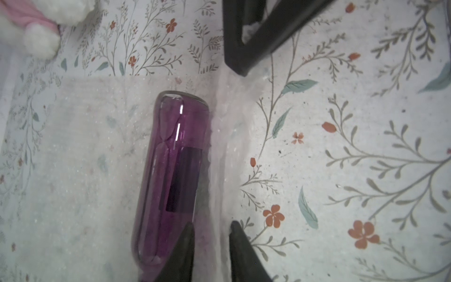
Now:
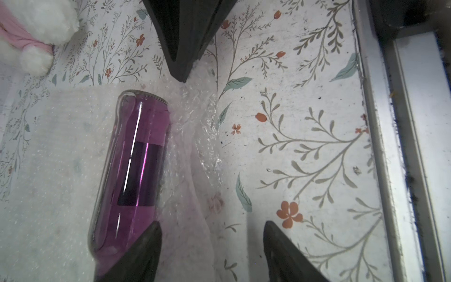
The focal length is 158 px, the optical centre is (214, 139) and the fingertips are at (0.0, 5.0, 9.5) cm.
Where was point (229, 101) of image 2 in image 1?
[289, 105]
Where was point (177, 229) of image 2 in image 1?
[226, 240]
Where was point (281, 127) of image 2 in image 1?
[354, 140]
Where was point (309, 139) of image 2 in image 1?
[390, 156]
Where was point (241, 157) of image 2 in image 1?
[304, 170]
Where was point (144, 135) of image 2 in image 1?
[189, 139]
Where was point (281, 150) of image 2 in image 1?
[353, 166]
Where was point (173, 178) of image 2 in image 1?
[220, 186]
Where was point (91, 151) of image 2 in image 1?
[119, 149]
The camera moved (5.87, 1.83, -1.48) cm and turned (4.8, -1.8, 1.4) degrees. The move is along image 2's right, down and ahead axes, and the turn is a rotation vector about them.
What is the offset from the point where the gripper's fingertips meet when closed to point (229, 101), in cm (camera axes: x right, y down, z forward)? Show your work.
Same point in image 1: (289, 105)
Lens distortion: small
With the camera's turn undone = (289, 105) rotated by (-4.8, 1.8, -1.4) degrees = (293, 116)
Disparity in x = 293 − 229 = 64 px
Pixels from centre = 293 − 214 = 79 px
Depth = (focal length × move right − pixels from centre × move ahead) / disparity = (158 × 5.87 − 79 × (-1.48)) / 64 = (927.46 − (-116.92)) / 64 = 1044.38 / 64 = 16.3 cm
Right of the camera ≈ 1.5 cm
Down from the camera ≈ -3.7 cm
Offset = (right, down, depth) − fingertips = (1.5, -3.7, 16.3) − (0.0, 5.0, 9.5) = (1.5, -8.7, 6.8) cm
Between the fingers? no
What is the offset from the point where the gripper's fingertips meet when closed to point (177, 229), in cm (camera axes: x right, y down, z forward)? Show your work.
Same point in image 1: (226, 240)
Lens distortion: small
With the camera's turn undone = (226, 240) rotated by (-4.8, 1.8, -1.4) degrees = (235, 260)
Disparity in x = 235 − 177 = 58 px
Pixels from centre = 235 − 214 = 21 px
Depth = (focal length × move right − pixels from centre × move ahead) / disparity = (158 × 5.87 − 21 × (-1.48)) / 58 = (927.46 − (-31.08)) / 58 = 958.54 / 58 = 16.5 cm
Right of the camera ≈ -3.9 cm
Down from the camera ≈ 8.8 cm
Offset = (right, down, depth) − fingertips = (-3.9, 8.8, 16.5) − (0.0, 5.0, 9.5) = (-3.9, 3.8, 7.0) cm
Between the fingers? no
